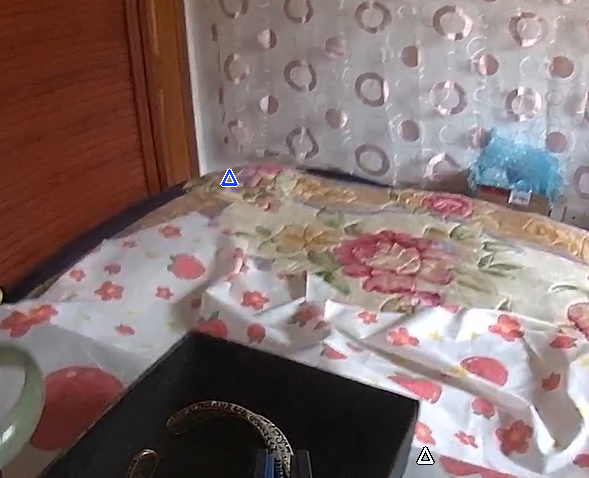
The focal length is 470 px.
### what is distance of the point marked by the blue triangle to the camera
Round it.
about 138 cm

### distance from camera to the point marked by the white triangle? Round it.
about 23 cm

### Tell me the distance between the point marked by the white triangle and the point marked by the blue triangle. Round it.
about 122 cm

